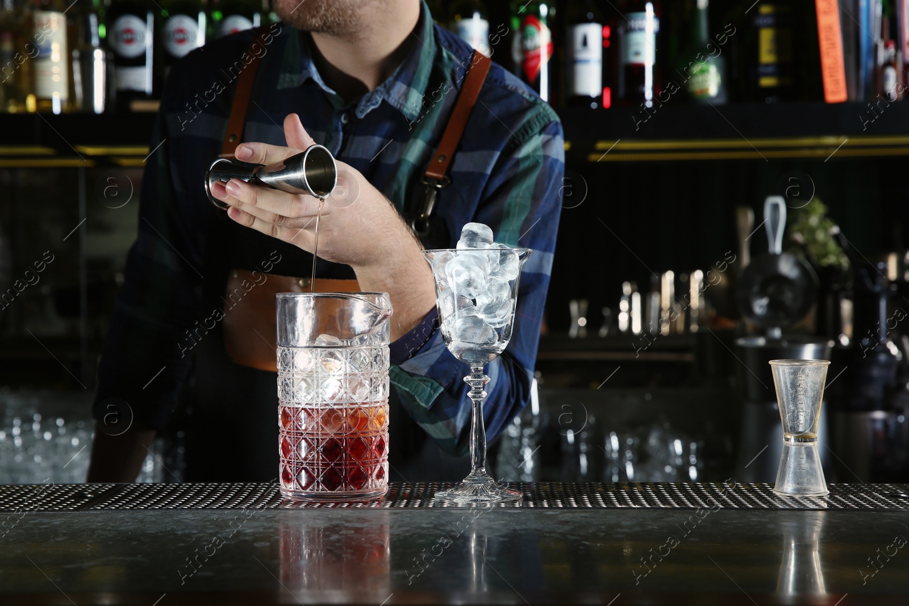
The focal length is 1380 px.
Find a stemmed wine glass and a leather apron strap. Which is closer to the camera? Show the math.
Stemmed wine glass: pixel (477, 341), depth ≈ 107.9 cm
Leather apron strap: pixel (450, 145), depth ≈ 153.0 cm
Depths: 107.9 < 153.0
Answer: stemmed wine glass
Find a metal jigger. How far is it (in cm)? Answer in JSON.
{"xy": [799, 425], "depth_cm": 111.6}
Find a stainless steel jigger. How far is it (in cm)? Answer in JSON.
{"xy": [281, 174], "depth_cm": 110.7}
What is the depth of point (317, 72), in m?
1.581
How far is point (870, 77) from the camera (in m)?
1.909
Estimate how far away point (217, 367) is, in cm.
163.6
